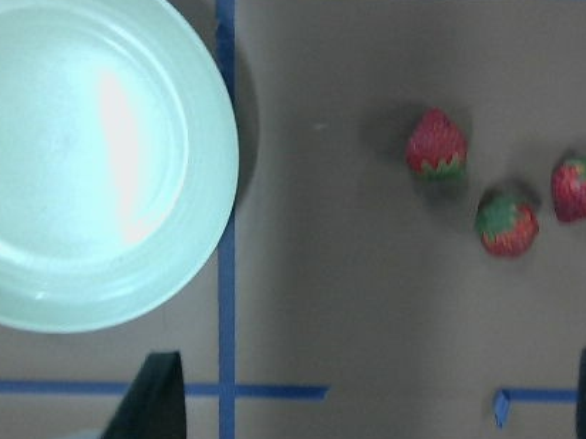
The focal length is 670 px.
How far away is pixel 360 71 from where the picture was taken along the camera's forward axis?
1.129 feet

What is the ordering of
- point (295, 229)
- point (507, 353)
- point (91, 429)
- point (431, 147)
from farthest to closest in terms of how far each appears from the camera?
point (91, 429) → point (507, 353) → point (295, 229) → point (431, 147)

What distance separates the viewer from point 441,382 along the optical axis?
0.41m

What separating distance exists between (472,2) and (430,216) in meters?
0.12

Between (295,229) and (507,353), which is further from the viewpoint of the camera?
(507,353)

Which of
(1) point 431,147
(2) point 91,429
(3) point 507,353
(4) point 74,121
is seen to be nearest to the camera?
(1) point 431,147

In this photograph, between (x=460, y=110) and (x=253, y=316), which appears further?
(x=253, y=316)

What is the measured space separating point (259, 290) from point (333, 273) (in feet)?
0.15

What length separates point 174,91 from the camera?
342 mm

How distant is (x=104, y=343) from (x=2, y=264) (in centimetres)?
7.5

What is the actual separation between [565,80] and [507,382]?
7.39 inches

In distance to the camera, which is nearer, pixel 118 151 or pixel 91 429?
pixel 118 151

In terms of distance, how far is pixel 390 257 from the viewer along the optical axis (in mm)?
381

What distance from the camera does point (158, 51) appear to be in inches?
13.12

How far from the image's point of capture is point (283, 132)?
1.170 feet

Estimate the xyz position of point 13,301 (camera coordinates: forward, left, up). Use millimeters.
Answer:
(374, 153, -45)

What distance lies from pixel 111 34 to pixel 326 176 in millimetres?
132

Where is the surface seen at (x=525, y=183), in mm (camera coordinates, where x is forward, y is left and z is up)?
(363, -129, 20)

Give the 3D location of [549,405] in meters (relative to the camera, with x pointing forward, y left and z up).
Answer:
(0.413, -0.162, -0.118)

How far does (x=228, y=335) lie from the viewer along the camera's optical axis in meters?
0.40

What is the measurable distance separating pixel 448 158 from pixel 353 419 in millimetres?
186

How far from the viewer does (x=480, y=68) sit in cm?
34.1

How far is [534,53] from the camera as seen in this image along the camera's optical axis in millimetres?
337
